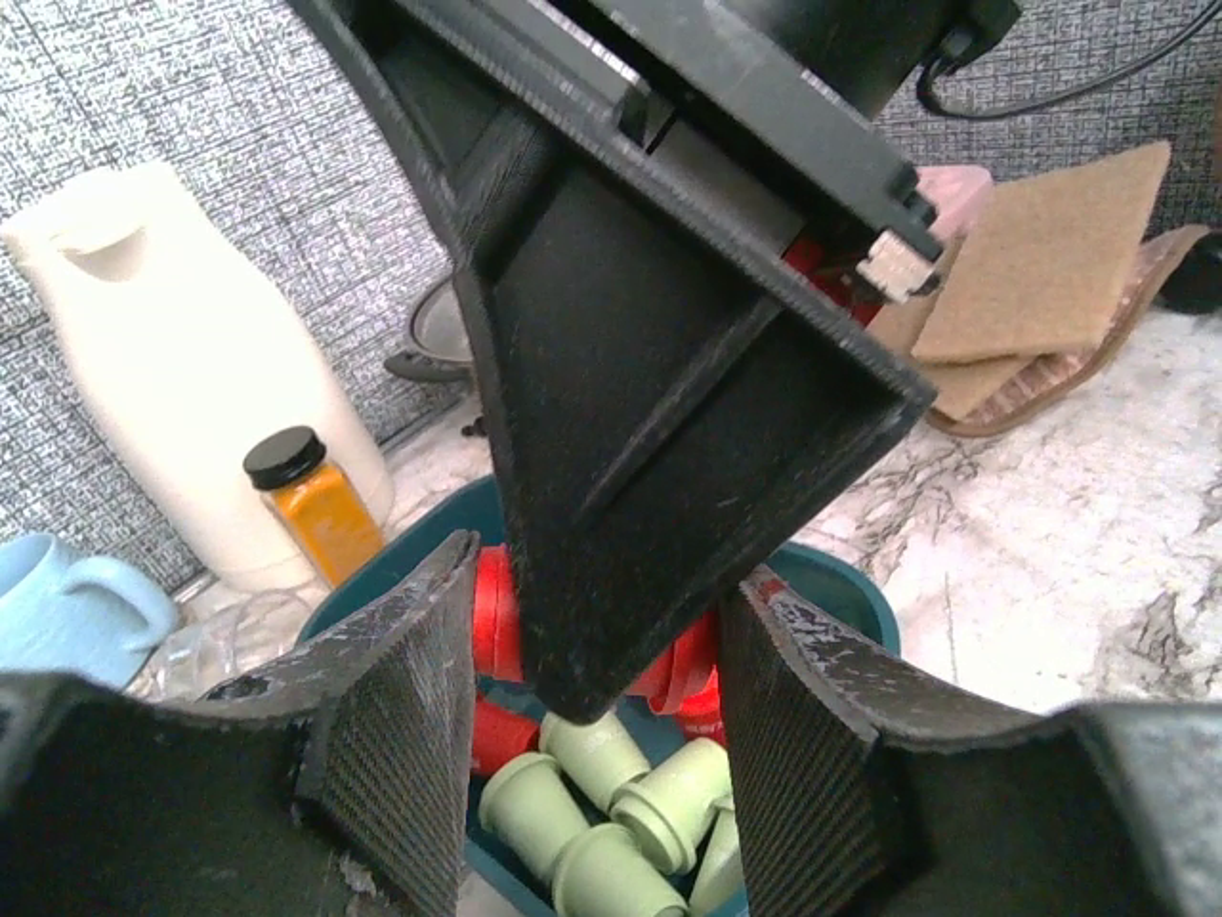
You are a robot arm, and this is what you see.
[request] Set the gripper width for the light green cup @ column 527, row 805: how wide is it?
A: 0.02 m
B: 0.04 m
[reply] B: 0.04 m
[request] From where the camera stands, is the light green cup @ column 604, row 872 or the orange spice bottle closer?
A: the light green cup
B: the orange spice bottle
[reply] A: the light green cup
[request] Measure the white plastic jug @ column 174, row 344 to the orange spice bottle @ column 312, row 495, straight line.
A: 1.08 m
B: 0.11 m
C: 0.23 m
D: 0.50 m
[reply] B: 0.11 m
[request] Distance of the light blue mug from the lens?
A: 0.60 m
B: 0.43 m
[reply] B: 0.43 m
